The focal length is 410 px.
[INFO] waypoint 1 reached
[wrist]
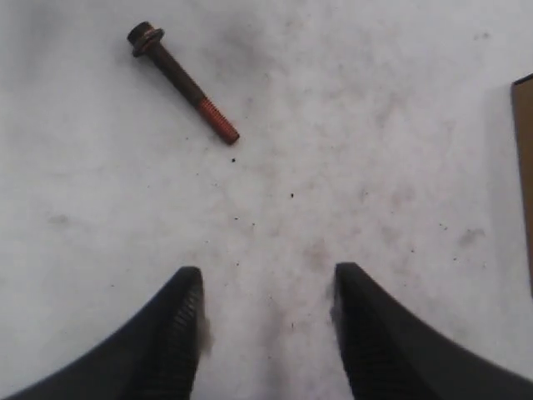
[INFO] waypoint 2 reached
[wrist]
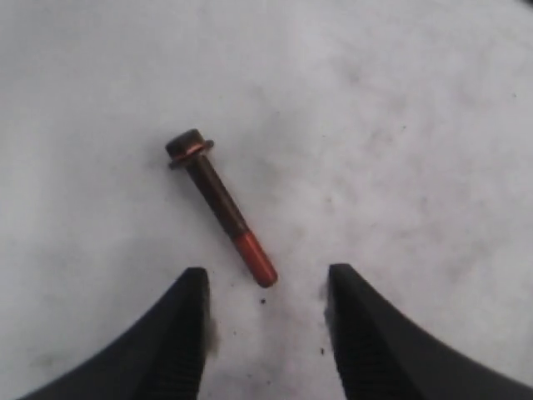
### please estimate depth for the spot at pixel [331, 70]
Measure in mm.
185 millimetres

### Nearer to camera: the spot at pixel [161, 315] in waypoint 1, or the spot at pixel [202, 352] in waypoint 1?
the spot at pixel [161, 315] in waypoint 1

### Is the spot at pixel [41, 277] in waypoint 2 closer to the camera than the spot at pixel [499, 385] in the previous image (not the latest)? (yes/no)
no

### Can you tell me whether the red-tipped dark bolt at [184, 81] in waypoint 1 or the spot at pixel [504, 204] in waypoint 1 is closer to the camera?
the red-tipped dark bolt at [184, 81] in waypoint 1

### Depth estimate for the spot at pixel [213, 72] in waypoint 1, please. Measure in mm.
232 millimetres

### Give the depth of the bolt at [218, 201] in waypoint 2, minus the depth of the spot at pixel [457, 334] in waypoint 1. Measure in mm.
-89 millimetres

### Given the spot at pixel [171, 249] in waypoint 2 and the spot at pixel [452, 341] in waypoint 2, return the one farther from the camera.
the spot at pixel [452, 341] in waypoint 2

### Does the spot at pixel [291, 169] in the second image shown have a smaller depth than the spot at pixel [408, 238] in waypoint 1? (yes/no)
yes

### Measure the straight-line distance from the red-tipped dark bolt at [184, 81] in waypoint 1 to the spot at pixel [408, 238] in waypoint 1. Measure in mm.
162 millimetres

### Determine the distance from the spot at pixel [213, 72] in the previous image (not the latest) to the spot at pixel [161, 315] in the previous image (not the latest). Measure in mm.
171 millimetres

